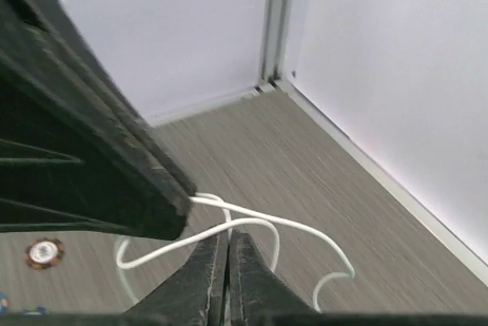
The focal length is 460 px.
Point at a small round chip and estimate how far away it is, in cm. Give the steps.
Position in the image: (45, 250)
Opposite edges: (25, 254), (63, 254)
Size in the image = 63 - 25 = 38 px
Physical size ≈ 4.0 cm
Depth = focal length × physical size / size in the image = 460 × 4.0 / 38 = 48.4 cm
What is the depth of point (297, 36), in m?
0.689
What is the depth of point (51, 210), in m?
0.133
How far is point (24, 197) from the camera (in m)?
0.130
